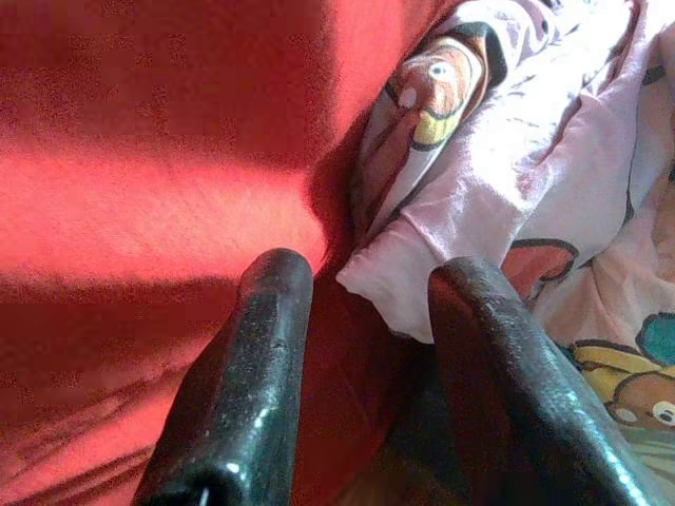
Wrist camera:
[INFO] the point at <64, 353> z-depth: 11 centimeters
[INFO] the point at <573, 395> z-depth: 6 centimeters
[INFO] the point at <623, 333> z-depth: 22 centimeters
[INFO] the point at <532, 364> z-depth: 6 centimeters
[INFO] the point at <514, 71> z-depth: 24 centimeters
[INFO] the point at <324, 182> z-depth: 20 centimeters
